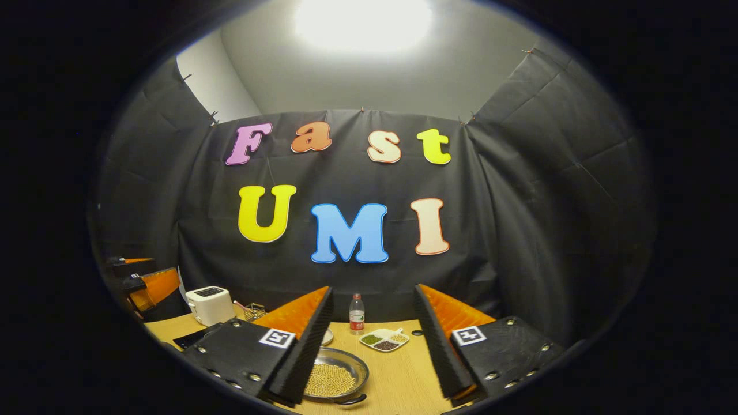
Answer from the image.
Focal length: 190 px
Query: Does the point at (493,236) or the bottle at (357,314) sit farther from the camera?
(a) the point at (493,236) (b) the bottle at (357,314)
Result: (a)
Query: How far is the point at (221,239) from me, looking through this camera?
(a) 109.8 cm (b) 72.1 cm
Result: (b)
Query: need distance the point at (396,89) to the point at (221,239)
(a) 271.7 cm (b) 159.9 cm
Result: (a)
